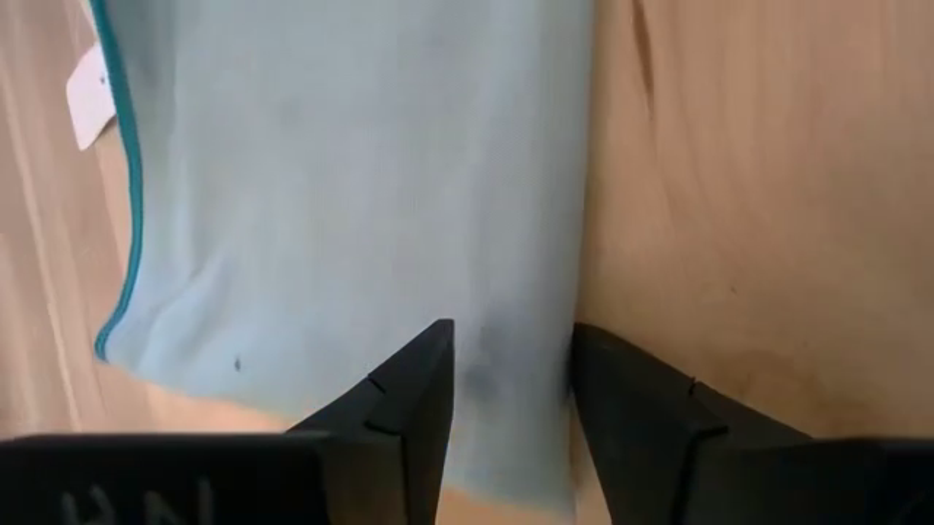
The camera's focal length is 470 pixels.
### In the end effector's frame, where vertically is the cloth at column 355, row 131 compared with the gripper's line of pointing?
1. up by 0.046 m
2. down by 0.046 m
1

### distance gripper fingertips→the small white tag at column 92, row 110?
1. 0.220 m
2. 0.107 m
1

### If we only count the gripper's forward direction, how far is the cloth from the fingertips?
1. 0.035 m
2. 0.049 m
1

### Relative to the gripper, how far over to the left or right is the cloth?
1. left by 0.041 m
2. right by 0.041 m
1

